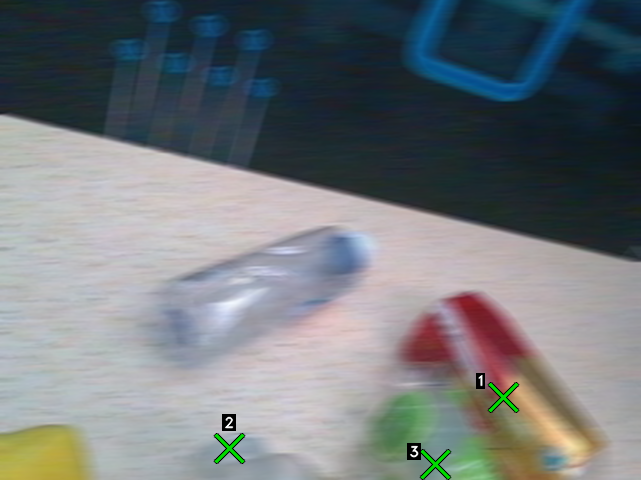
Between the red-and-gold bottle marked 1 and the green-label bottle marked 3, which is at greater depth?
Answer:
The red-and-gold bottle.
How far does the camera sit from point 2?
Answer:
Approximately 278 mm.
